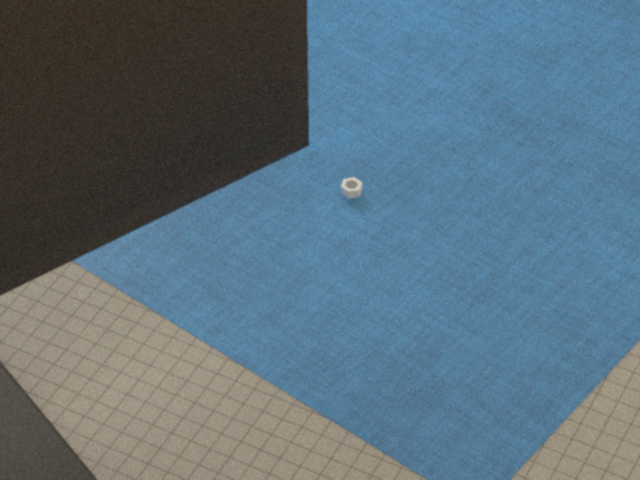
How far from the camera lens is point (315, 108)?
977mm

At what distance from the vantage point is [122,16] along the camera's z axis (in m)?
0.690

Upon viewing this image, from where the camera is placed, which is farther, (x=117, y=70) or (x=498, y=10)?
(x=498, y=10)

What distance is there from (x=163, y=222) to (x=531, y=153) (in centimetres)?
19.6

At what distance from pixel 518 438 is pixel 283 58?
202 millimetres

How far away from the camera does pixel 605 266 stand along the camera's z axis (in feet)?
2.917

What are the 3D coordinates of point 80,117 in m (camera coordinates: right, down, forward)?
(-0.093, -0.048, 0.707)

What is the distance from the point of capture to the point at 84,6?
2.216 ft

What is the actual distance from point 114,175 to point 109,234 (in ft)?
0.102

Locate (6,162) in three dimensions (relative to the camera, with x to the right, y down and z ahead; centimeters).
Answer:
(-12.0, -3.0, 69.7)

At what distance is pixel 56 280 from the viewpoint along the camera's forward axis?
2.905 ft

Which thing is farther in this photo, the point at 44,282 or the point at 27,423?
the point at 44,282

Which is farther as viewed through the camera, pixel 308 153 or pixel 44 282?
pixel 308 153

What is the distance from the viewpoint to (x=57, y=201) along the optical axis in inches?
28.59

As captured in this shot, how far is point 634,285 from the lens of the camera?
88.0 cm

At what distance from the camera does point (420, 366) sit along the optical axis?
843 millimetres
